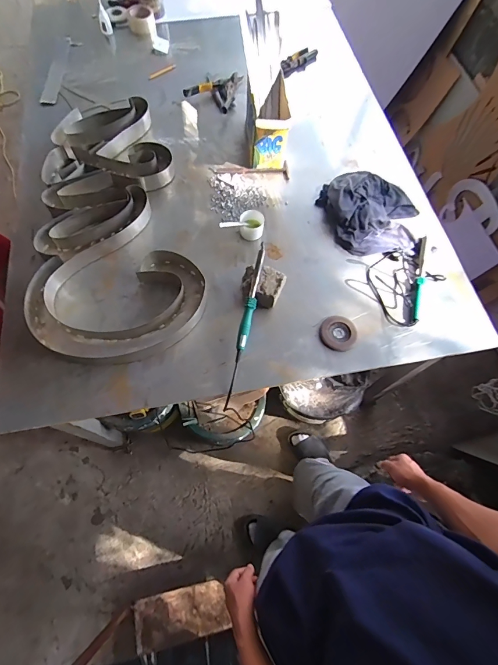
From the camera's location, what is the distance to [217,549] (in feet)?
4.458

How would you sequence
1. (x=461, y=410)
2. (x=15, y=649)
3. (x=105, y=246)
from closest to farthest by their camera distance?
(x=105, y=246) < (x=15, y=649) < (x=461, y=410)

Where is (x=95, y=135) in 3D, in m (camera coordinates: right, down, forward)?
(-0.482, -0.617, 1.105)

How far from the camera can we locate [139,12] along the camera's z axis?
1.418 metres

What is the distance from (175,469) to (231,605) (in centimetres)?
87.2

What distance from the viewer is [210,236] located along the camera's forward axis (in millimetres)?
992

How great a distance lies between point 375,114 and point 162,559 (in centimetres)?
178.5

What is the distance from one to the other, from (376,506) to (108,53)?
1.747 metres

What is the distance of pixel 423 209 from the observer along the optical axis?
3.499 ft

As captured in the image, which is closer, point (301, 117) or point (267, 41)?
point (267, 41)

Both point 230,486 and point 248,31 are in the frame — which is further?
point 230,486

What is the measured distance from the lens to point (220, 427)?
4.002 ft

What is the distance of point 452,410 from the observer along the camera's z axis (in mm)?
1633

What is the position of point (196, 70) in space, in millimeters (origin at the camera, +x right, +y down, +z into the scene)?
(-195, -971, 1307)

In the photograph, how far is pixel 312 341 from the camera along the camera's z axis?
0.879m

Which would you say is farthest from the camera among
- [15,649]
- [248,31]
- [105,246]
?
[15,649]

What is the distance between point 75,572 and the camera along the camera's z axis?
1.318m

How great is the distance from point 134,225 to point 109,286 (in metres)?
0.194

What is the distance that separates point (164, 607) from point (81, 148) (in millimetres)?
1511

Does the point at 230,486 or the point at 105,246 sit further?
the point at 230,486

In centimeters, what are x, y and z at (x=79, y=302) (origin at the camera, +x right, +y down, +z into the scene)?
(-43.0, -7.6, 89.9)

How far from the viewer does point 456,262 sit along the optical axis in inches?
37.96

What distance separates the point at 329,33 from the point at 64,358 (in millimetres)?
1630
